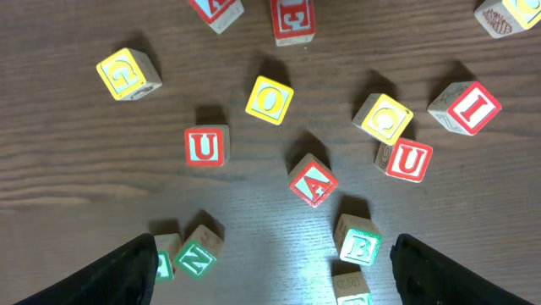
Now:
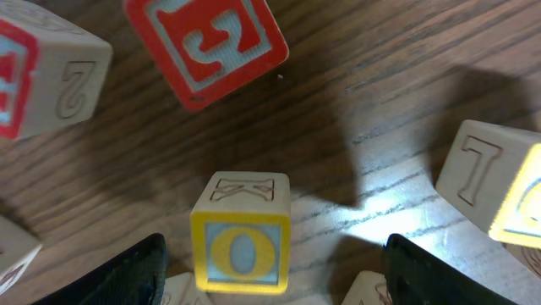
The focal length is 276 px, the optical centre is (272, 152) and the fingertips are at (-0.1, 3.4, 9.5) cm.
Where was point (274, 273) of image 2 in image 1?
[278, 114]
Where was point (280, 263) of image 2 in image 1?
[282, 110]
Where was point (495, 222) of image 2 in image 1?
[364, 121]
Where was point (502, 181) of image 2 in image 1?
[370, 108]
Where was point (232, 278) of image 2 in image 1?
[261, 111]
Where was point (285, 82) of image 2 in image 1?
[306, 50]
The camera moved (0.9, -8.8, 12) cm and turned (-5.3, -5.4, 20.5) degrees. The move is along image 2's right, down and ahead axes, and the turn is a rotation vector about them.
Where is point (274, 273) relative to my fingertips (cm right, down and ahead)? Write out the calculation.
Same point in image 1: (278, 114)
Lens distortion: small
Without the rotation = (278, 114) rotated by (5.3, 5.4, -20.5) degrees = (285, 84)
Disparity in y = 84 - 273 = -189 px
Pixels from centre = 84 - 152 = -68 px
Depth = (focal length * move down - pixels from centre * move ahead) / disparity = (276 * (-8.8) - (-68) * 12) / (-189) = (-2428.8 - (-816)) / (-189) = -1612.8 / (-189) = 8.5 cm
Right of the camera = (x - centre x) * depth / focal length = (274 - 272) * 8.5 / 276 = 0.1 cm
Down from the camera = (y - centre y) * depth / focal length = (273 - 152) * 8.5 / 276 = 3.7 cm
Offset = (right, down, depth) - fingertips = (0.1, 3.7, 8.5) - (-0.1, 3.4, 9.5) = (0.2, 0.3, -1.0) cm
Would the fingertips close on that exact spot? yes
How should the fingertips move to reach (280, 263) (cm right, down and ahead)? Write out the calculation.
Same point in image 1: (282, 110)
Lens distortion: small
Without the rotation = (282, 110) rotated by (5.3, 5.4, -20.5) degrees = (288, 78)
Disparity in y = 78 - 263 = -185 px
Pixels from centre = 78 - 152 = -74 px
Depth = (focal length * move down - pixels from centre * move ahead) / disparity = (276 * (-8.8) - (-74) * 12) / (-185) = (-2428.8 - (-888)) / (-185) = -1540.8 / (-185) = 8.3 cm
Right of the camera = (x - centre x) * depth / focal length = (280 - 272) * 8.3 / 276 = 0.2 cm
Down from the camera = (y - centre y) * depth / focal length = (263 - 152) * 8.3 / 276 = 3.3 cm
Offset = (right, down, depth) - fingertips = (0.2, 3.3, 8.3) - (-0.1, 3.4, 9.5) = (0.3, -0.1, -1.2) cm
Would the fingertips close on that exact spot? yes
